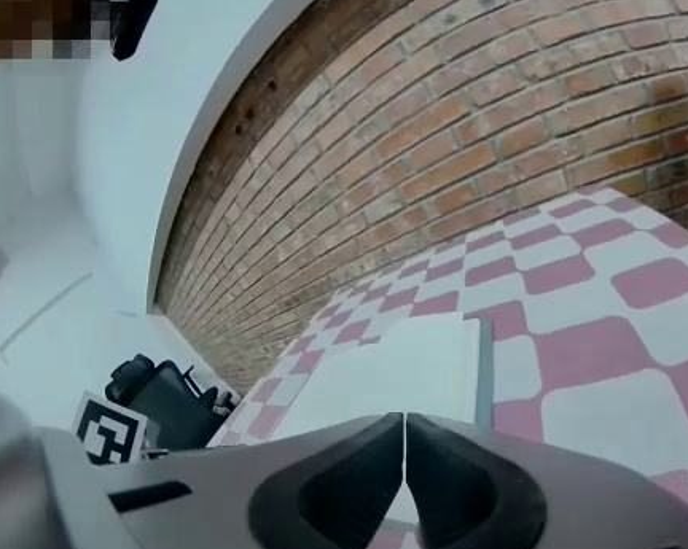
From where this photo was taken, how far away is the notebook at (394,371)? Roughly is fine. approximately 25 centimeters
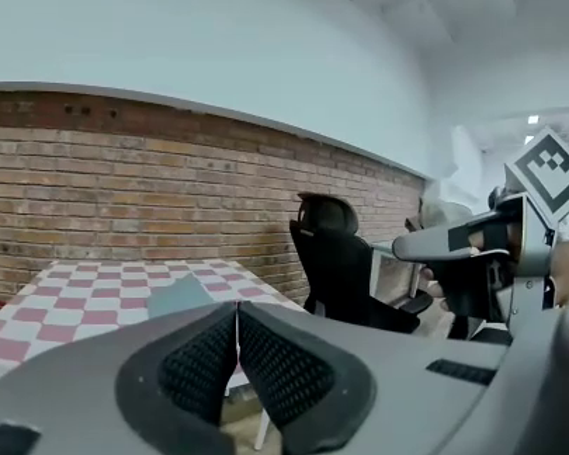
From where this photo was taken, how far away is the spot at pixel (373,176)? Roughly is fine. approximately 171 centimeters
